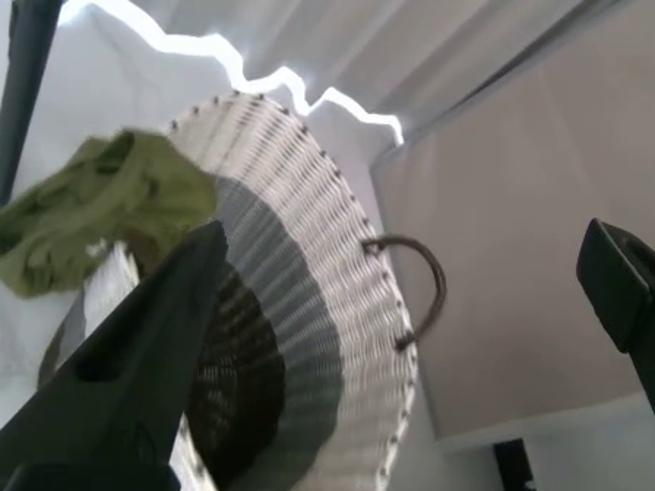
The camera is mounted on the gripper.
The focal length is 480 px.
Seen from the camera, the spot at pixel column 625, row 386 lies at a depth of 82.5 cm.
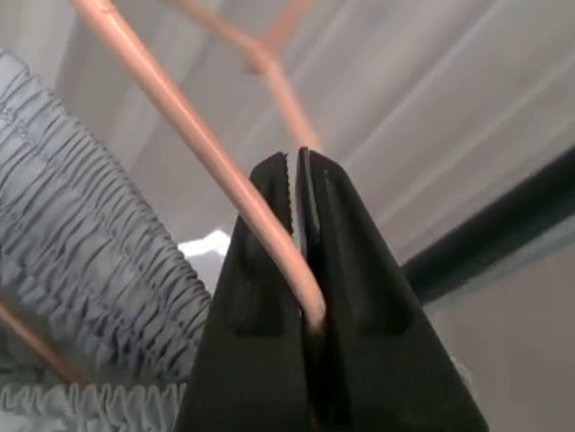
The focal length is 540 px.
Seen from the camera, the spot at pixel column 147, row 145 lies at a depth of 97.1 cm.
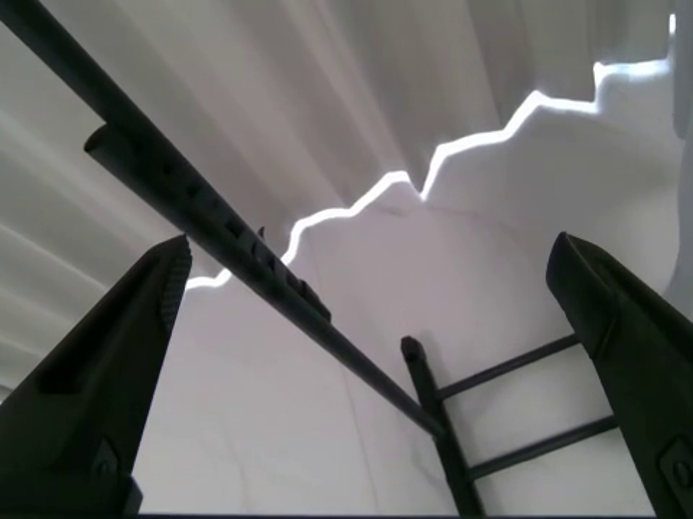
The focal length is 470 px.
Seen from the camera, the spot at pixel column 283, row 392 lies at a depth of 96.8 cm.
